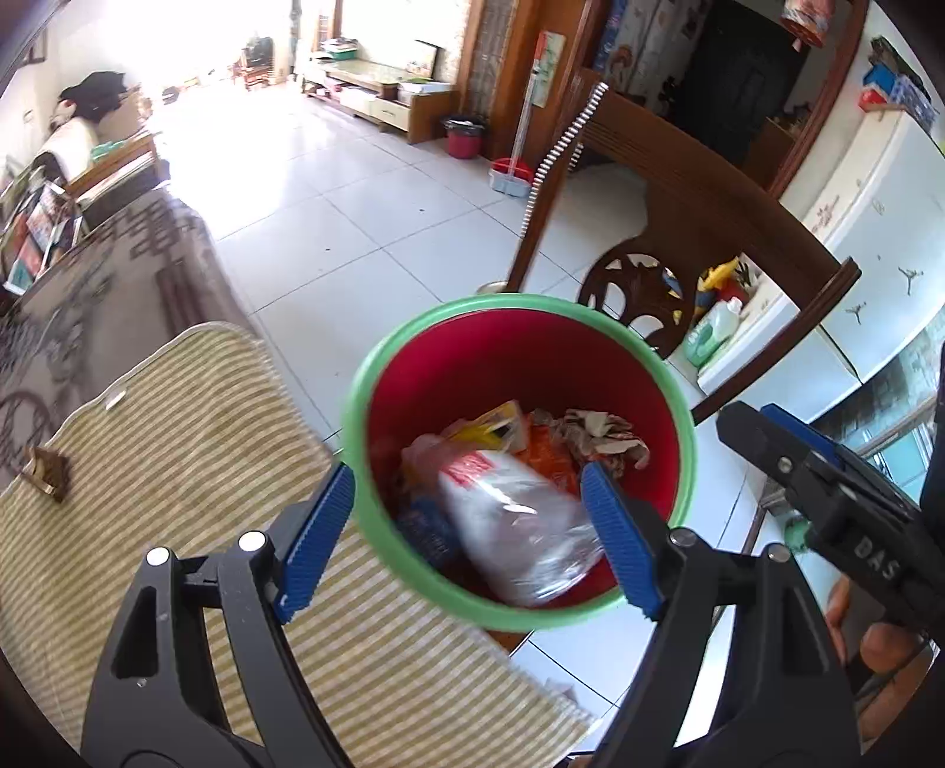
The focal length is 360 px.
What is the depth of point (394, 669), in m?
0.17
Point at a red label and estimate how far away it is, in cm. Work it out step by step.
Position in the image: (467, 468)
Edge pixels: (453, 480), (483, 456)
Apparent span = sqrt((483 - 453)**2 + (480 - 456)**2) = 38 px
Physical span ~ 2.4 cm
Distance from the camera = focal length * physical span / apparent span = 360 * 2.4 / 38 = 22.7 cm
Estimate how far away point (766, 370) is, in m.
0.34
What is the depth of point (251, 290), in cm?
121.7
